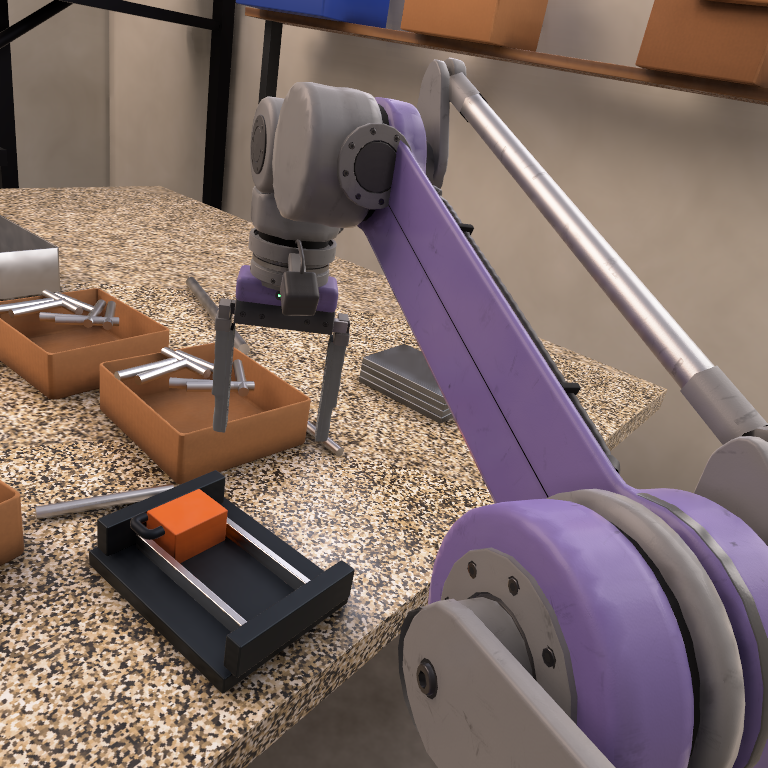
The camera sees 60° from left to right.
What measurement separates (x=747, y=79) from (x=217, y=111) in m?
2.358

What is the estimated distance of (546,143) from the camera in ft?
7.629

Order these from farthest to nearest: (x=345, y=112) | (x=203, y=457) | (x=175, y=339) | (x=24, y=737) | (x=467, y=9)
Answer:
(x=467, y=9) > (x=175, y=339) > (x=203, y=457) > (x=24, y=737) > (x=345, y=112)

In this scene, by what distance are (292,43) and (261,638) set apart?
284.0cm

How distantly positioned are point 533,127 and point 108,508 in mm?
1990

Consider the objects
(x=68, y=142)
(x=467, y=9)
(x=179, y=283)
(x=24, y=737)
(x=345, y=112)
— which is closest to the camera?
(x=345, y=112)

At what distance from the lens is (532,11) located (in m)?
2.049

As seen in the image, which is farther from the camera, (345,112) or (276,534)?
(276,534)

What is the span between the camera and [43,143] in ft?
12.001

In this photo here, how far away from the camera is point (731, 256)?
2.053 metres

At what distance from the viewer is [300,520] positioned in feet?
3.228

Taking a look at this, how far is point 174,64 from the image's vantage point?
342.4 centimetres

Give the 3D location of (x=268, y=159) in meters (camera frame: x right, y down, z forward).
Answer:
(-0.082, -0.159, 0.472)

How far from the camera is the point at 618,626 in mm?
171

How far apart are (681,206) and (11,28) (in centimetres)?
257.4

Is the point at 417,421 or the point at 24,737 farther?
the point at 417,421

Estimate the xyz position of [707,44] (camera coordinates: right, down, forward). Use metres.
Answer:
(0.789, -0.828, 1.625)

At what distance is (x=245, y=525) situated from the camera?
3.008ft

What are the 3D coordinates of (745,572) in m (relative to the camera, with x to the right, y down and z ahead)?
(0.107, 0.056, 0.198)

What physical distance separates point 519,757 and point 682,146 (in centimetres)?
226.1

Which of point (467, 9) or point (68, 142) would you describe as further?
point (68, 142)

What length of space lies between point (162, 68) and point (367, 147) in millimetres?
3647

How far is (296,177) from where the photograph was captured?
392 millimetres
